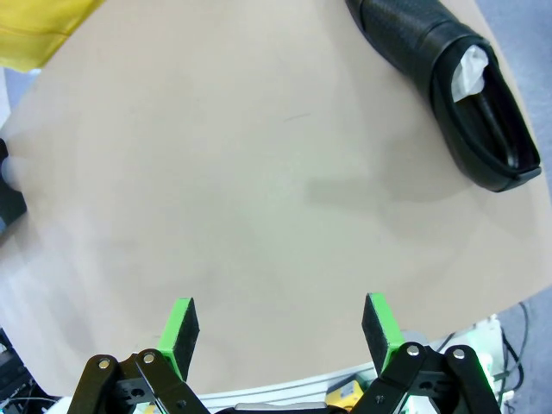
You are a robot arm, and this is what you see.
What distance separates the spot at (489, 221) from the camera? 28.3 cm
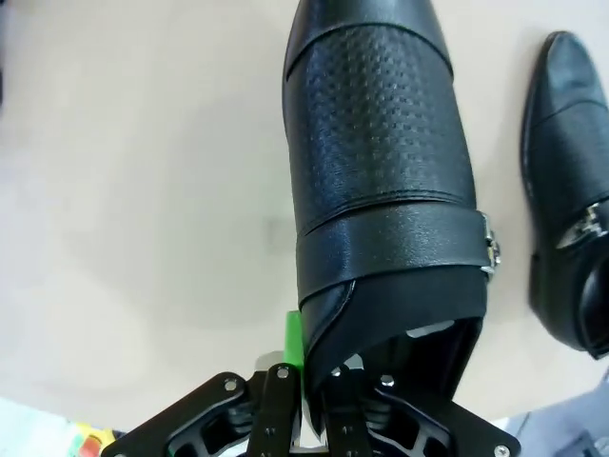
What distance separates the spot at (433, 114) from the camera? 9.4 cm
